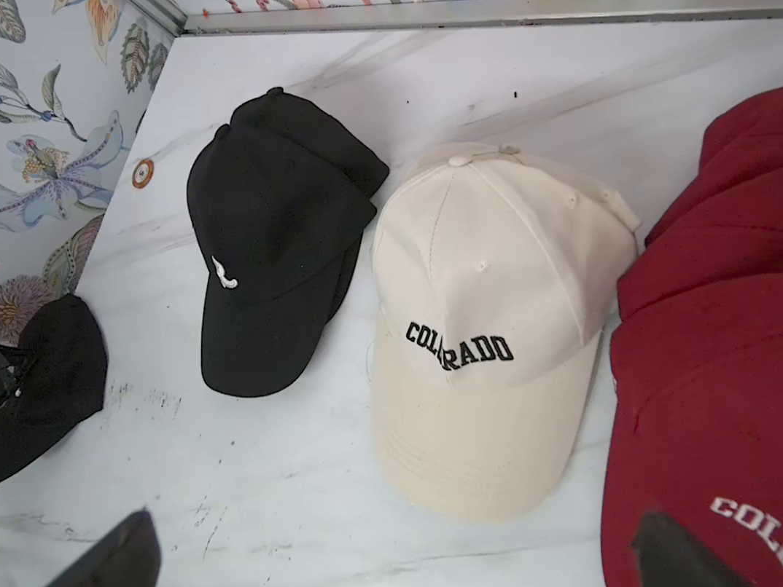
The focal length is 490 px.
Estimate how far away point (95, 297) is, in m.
0.64
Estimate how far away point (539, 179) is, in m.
0.28
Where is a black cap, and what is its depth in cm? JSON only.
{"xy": [287, 180], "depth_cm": 41.0}
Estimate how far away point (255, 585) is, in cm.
42.2
